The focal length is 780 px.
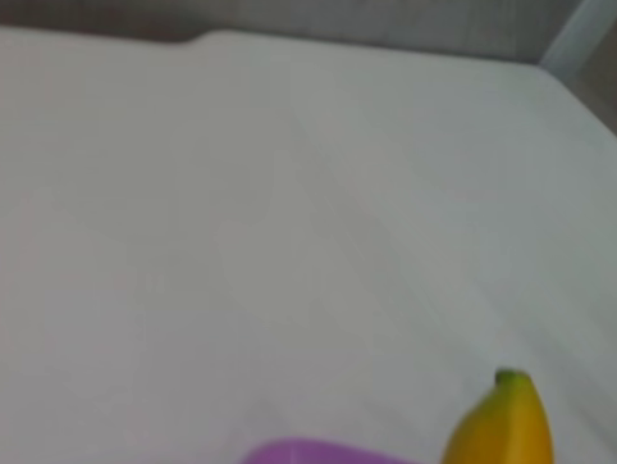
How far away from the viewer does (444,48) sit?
0.801 m

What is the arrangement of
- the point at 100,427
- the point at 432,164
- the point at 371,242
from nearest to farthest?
the point at 100,427
the point at 371,242
the point at 432,164

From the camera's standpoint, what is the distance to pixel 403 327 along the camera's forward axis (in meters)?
0.457

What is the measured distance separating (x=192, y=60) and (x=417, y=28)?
272 mm

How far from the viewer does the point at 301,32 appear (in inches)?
27.26

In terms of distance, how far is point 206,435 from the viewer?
347 millimetres

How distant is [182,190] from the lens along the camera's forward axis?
46.5 centimetres

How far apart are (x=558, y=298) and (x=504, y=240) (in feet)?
0.186

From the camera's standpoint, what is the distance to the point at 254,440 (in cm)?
35.5

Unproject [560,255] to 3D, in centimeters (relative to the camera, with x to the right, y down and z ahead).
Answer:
(18.8, 1.8, 59.3)

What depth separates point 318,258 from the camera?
0.471 m

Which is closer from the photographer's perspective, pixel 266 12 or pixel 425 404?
pixel 425 404

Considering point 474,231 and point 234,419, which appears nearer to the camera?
point 234,419

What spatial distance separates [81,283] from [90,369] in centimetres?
5.2

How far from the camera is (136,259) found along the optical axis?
16.07 inches

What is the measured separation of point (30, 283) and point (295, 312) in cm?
14.0

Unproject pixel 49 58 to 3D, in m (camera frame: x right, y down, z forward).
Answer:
(-0.169, -0.113, 0.510)

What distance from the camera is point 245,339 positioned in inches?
15.69

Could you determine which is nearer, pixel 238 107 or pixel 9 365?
pixel 9 365

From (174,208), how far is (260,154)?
97 mm

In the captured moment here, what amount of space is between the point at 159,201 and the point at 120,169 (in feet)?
0.104

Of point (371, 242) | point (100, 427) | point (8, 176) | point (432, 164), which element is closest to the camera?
point (100, 427)

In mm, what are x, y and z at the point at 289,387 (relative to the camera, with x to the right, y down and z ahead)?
(-9, 78, 387)
